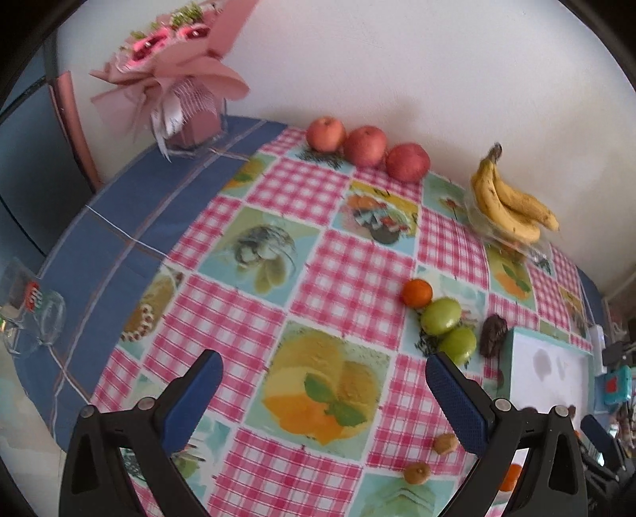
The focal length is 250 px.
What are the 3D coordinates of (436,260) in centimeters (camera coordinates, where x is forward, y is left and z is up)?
(30.3, -15.4, 2.6)

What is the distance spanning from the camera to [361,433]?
19.6 cm

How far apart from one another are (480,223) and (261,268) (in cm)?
32.2

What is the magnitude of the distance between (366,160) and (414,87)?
0.585 feet

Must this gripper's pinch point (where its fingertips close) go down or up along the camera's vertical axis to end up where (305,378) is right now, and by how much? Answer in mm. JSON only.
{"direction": "down", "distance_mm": 59}

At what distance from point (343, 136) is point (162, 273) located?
0.357 meters

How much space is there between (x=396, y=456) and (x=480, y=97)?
1.777 feet

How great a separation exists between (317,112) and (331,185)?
21.3cm

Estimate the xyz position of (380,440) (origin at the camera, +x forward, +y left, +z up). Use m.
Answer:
(0.194, -0.056, -0.154)

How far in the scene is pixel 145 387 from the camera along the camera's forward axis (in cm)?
18.4

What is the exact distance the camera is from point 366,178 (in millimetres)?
376

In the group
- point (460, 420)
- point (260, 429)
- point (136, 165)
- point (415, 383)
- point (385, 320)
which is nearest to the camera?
point (460, 420)

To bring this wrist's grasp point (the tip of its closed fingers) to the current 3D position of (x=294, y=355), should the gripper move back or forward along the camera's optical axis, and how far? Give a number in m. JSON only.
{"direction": "forward", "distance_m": 0.097}

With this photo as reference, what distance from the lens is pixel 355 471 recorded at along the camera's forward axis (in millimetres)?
175

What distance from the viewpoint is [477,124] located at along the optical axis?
31.2 cm

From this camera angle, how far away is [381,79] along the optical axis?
0.320m

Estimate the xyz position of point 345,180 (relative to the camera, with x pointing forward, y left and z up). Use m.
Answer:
(0.360, -0.037, 0.155)

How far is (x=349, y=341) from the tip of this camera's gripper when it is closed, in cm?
11.8

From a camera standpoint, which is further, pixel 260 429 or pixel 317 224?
pixel 317 224

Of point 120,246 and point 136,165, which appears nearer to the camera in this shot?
point 120,246

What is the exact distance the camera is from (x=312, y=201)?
1.071 ft

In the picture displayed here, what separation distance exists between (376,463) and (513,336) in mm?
218

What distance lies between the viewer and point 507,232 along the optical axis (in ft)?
0.938

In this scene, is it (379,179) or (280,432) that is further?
(379,179)

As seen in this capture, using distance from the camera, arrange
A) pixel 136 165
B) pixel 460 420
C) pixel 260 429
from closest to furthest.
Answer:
1. pixel 460 420
2. pixel 260 429
3. pixel 136 165

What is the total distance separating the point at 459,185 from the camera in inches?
16.44

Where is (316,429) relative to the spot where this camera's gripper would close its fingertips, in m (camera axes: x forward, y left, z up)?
(0.064, 0.005, -0.103)
